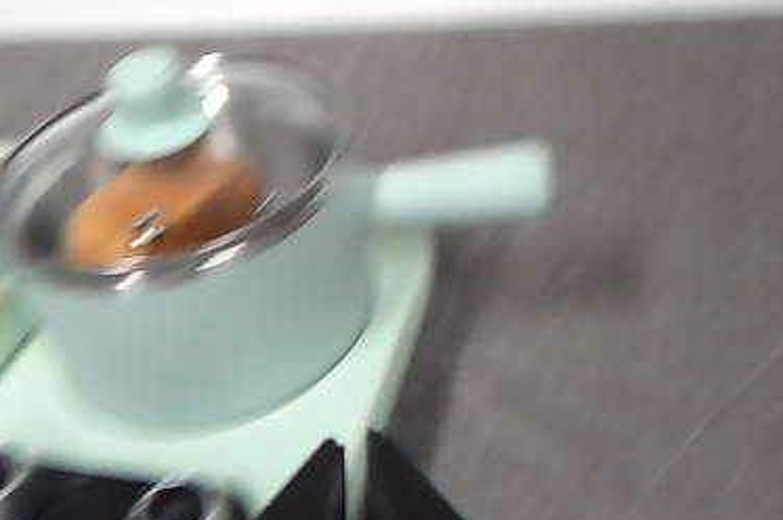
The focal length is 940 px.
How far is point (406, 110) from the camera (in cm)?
69.0
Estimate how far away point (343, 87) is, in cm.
73.1
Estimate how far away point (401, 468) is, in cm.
11.2
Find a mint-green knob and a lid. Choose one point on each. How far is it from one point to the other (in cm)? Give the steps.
Mint-green knob: at (158, 118), depth: about 38.3 cm
Lid: at (257, 110), depth: about 44.2 cm
Offset in the image plane: about 3.6 cm
Depth offset = 44.2 - 38.3 = 5.9 cm
Distance = sqrt(offset in the image plane^2 + depth offset^2) = sqrt(3.6^2 + 5.9^2) = 6.9 cm
